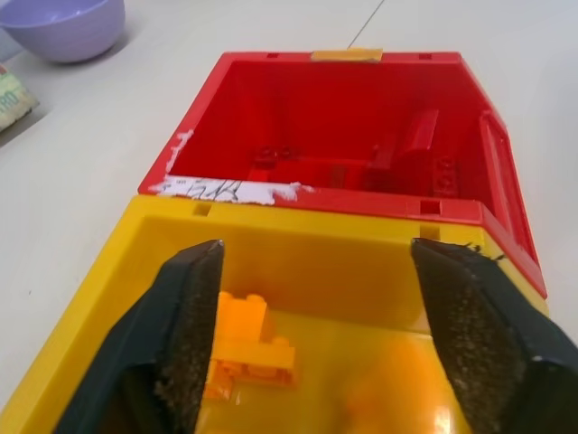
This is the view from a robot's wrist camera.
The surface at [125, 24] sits 0.46 metres from the camera.
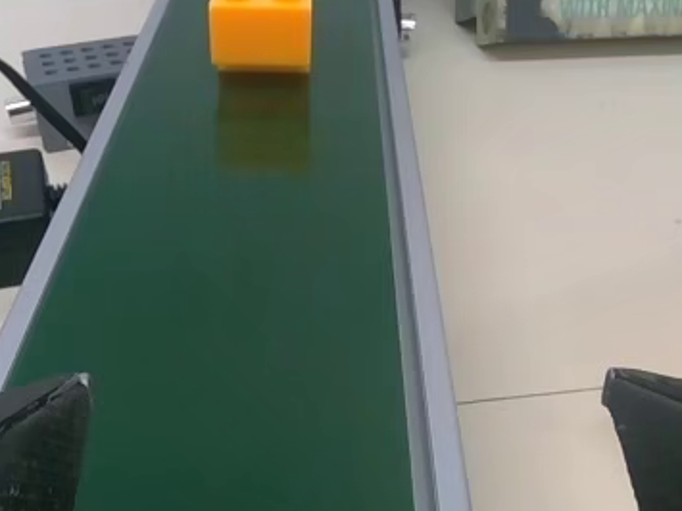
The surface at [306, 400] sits 0.15 metres from the camera.
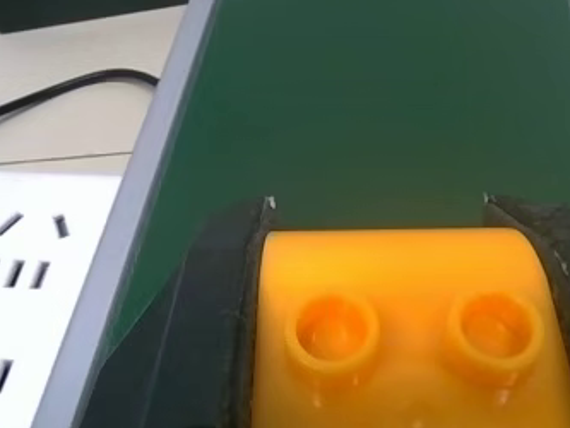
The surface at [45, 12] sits 0.28 metres from the camera.
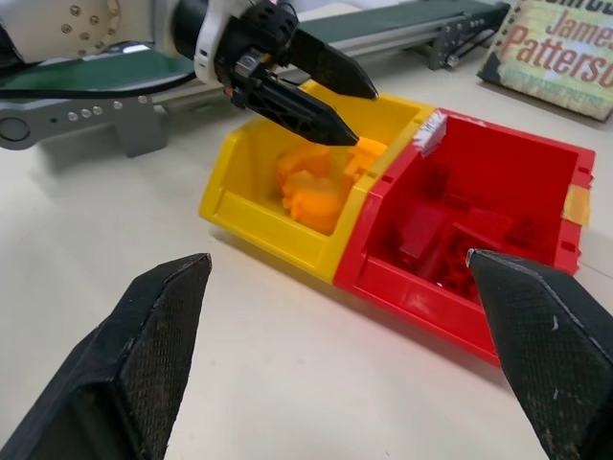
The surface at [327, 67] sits 0.27 metres from the camera.
